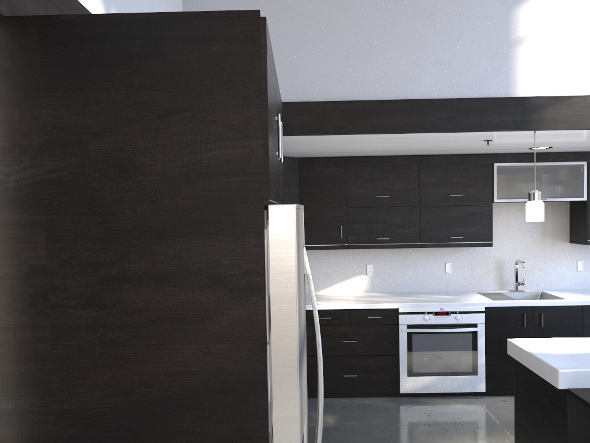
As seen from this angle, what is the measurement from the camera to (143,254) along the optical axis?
1126 mm

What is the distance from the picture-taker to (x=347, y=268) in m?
5.38

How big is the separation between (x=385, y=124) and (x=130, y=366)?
2.25 metres

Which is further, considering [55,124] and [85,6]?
[85,6]

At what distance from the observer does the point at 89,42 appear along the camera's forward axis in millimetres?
1113

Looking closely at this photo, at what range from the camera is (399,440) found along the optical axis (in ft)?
12.7

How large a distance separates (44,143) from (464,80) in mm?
2529

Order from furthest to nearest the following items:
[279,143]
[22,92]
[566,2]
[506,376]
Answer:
[506,376] > [566,2] > [279,143] > [22,92]

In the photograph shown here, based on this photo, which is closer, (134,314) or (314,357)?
(134,314)

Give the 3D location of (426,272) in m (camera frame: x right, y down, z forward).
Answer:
(1.38, 0.45, 5.37)

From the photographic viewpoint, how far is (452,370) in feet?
15.4

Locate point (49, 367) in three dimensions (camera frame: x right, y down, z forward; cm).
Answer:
(-55, 31, 114)

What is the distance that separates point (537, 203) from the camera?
10.1 feet

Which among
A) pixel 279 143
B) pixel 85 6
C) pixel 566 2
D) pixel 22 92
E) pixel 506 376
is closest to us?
pixel 22 92

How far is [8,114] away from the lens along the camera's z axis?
44.1 inches

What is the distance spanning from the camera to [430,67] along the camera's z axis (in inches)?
118

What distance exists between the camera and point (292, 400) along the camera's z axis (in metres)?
1.15

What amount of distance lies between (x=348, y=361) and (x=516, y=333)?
1.57 metres

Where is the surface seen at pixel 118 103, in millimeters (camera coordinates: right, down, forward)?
(-386, -275, 1116)

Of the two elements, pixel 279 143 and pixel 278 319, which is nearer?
pixel 278 319

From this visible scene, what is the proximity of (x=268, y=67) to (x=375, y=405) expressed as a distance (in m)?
4.04

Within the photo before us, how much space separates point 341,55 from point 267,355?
2309 millimetres

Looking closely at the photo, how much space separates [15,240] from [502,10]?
9.55 feet
